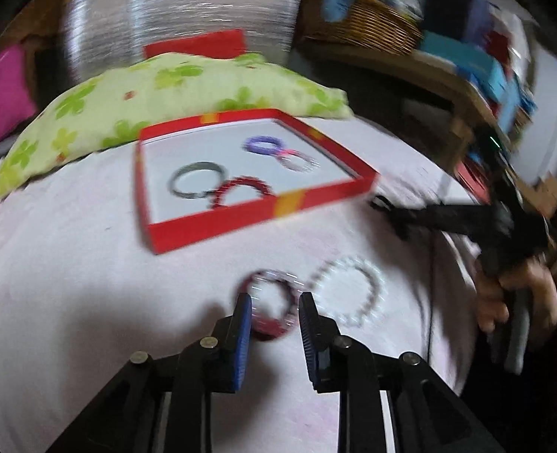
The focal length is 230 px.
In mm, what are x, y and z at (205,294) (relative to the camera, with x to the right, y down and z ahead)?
(-54, 50, 157)

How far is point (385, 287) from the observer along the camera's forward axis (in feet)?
0.592

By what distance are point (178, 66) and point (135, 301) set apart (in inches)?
19.62

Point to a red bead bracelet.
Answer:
(241, 192)

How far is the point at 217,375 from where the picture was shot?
6.5cm

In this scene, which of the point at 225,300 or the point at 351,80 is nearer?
the point at 225,300

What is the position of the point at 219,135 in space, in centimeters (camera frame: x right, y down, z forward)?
(-9.6, -15.1, 34.6)

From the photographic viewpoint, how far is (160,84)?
33.3cm

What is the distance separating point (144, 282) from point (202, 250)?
5.7cm

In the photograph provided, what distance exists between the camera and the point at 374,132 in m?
0.542

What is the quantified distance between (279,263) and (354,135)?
1.387 feet

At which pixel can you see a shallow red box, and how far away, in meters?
[213,227], 0.187 meters

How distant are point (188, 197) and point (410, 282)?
0.785 feet

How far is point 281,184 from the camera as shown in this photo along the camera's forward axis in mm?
262

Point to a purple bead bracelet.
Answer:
(262,145)

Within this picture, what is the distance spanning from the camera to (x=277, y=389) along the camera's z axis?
4.59 inches

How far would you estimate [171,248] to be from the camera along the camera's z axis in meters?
0.176

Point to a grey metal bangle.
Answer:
(195, 179)

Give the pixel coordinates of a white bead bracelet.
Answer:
[351, 292]

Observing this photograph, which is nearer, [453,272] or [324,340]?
[324,340]

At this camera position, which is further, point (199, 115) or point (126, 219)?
point (199, 115)

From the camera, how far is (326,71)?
97.2 cm
